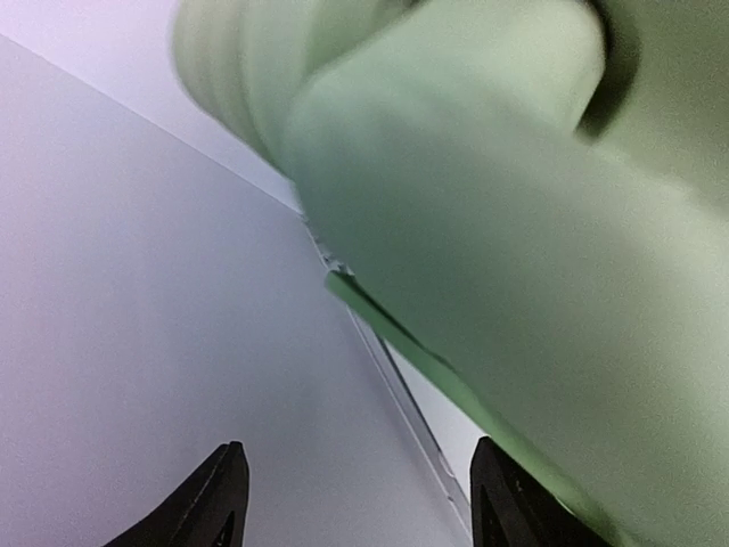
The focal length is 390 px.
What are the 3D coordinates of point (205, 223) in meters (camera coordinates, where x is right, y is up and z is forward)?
(-0.105, 0.030, 0.260)

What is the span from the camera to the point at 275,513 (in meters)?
0.15

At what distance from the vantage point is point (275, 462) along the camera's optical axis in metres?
0.17

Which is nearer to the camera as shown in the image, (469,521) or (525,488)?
(525,488)

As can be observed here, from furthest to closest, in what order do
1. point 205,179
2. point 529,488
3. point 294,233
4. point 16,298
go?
point 294,233
point 205,179
point 16,298
point 529,488

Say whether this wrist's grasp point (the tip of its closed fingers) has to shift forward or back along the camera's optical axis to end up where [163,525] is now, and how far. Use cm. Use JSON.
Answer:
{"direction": "back", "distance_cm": 3.7}

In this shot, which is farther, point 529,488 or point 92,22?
point 92,22

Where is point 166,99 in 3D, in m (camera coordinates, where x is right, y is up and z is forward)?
(-0.151, 0.135, 0.270)

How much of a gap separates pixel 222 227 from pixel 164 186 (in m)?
0.05

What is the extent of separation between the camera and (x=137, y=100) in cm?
25.7

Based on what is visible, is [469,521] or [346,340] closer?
[469,521]

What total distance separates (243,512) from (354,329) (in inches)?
9.56

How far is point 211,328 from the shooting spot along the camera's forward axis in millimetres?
201

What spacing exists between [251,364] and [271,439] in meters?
0.05

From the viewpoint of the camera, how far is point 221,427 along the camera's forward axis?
0.16 meters

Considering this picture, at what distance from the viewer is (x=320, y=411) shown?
0.725 feet

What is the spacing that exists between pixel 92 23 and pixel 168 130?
115 millimetres

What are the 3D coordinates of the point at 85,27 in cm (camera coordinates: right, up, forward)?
(-19.2, 17.1, 19.5)

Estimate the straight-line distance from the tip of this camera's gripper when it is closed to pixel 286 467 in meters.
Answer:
0.10

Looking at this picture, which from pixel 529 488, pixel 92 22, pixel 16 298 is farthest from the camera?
pixel 92 22

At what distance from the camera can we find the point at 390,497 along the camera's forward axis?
0.20 metres

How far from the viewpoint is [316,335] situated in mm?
278

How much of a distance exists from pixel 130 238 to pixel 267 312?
3.98 inches

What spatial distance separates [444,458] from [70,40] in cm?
41.1

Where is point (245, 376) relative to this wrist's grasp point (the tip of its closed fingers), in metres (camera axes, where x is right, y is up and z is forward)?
(-0.057, -0.006, 0.103)

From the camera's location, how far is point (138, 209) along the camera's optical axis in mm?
208

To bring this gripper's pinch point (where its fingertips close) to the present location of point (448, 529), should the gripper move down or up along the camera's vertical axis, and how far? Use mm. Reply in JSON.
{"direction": "down", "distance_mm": 126}
